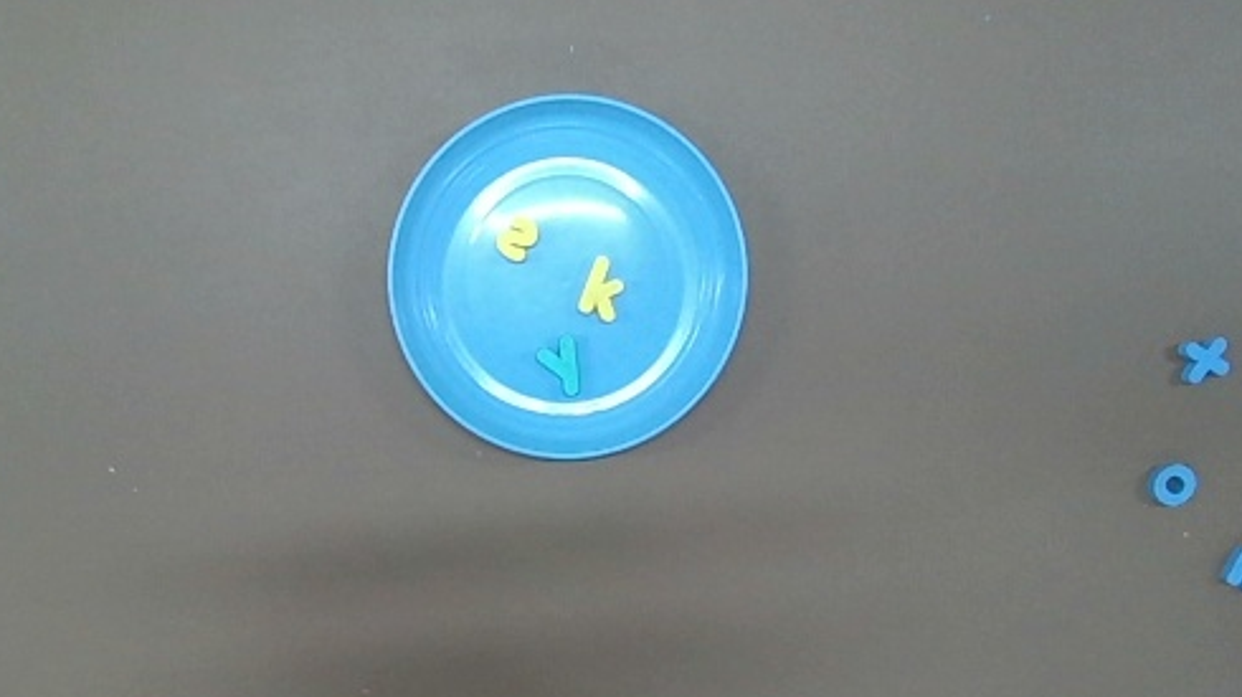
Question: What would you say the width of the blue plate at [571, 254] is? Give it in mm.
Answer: The estimated width of the blue plate at [571, 254] is 197 mm.

